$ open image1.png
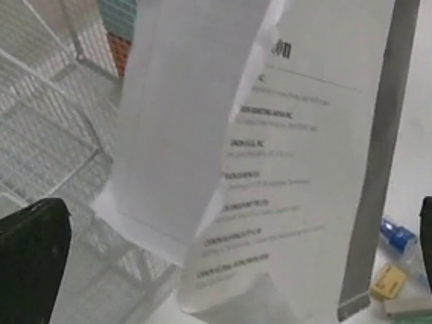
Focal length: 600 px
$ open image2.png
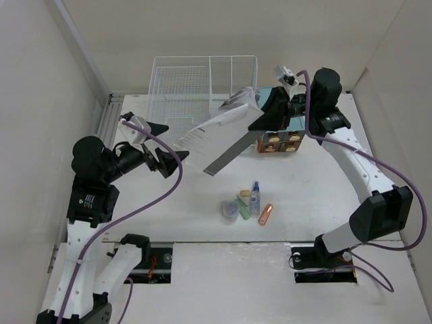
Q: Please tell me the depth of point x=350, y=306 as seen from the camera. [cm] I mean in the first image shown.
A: 30
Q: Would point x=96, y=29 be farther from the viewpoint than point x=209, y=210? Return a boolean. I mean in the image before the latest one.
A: True
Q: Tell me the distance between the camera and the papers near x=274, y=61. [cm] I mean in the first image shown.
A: 19
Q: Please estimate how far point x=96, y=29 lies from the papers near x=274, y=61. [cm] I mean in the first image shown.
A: 59
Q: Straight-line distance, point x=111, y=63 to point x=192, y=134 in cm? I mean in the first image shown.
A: 59
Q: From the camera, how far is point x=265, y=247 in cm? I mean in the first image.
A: 21
